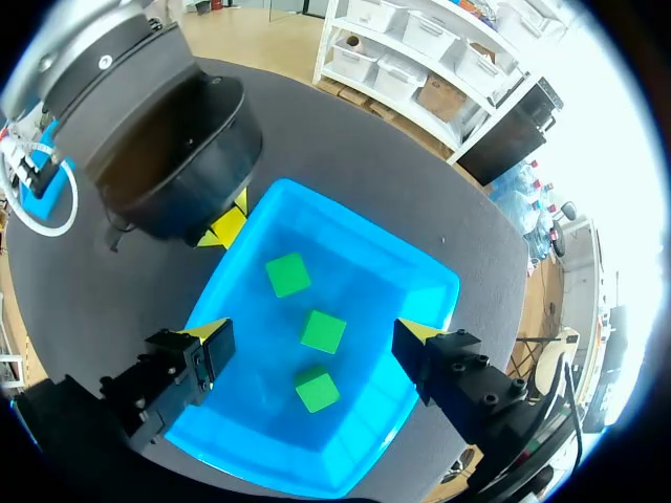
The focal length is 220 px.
**What's the range from the camera to pixel (396, 217)? In millimeters, please. A rough figure will do.**
242

**Of pixel (499, 227) and the green cubes at pixel (288, 275), which one is farther from the camera?**
pixel (499, 227)

**Camera distance of pixel (477, 368)? In millimeters, please. A rough figure will do.**
56

**Work out how far pixel (424, 137) is from the green cubes at pixel (288, 275). In millimeters, please. A rough figure will do.**
1520

**Find the distance between pixel (469, 129) and the camera. In millimeters, please. A rough figure will do.**
1128

